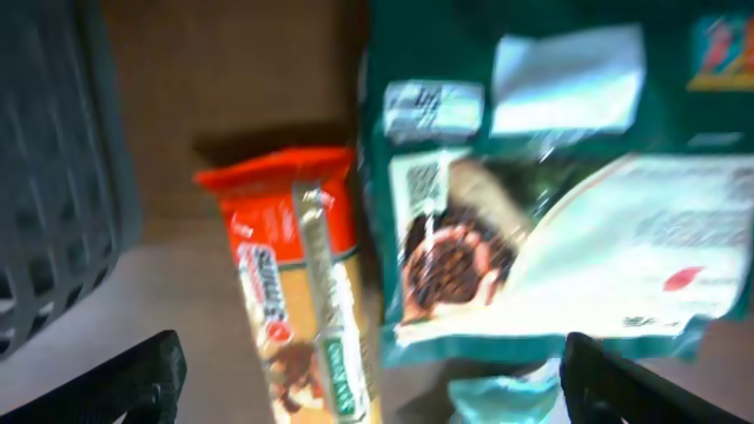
To be in line with the green bag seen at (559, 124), the fingertips should slide 0.084 metres to the right.
The green bag has a depth from the camera of 0.174 metres.
Pointing the TCP at the green bag means moving it in the image up.
